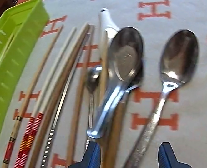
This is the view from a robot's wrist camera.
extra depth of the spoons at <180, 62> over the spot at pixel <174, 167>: 0.095 m.
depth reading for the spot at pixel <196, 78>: 0.182 m.
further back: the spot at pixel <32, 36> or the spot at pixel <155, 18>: The spot at pixel <32, 36>.
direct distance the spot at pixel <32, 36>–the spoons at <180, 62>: 0.246 m.
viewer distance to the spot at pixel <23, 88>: 0.279 m.
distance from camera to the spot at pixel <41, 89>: 0.261 m.
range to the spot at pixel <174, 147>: 0.159 m.
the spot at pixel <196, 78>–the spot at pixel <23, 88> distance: 0.240 m.
